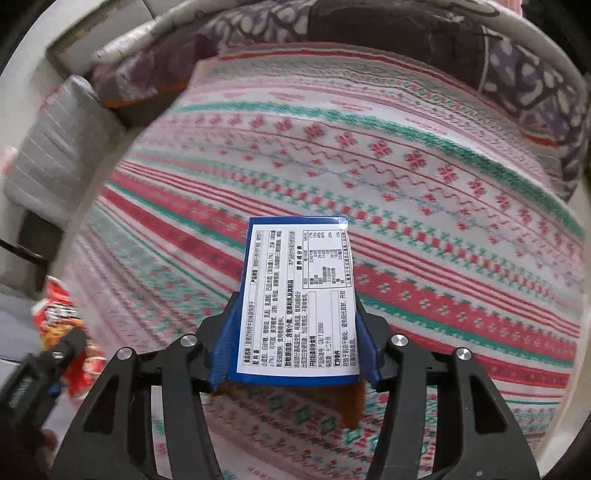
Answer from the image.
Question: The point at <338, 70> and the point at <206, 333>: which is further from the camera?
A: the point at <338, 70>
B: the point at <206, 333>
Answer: A

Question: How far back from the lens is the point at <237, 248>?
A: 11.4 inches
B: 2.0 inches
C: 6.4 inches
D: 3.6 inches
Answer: C

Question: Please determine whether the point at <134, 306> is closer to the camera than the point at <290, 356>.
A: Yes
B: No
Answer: B

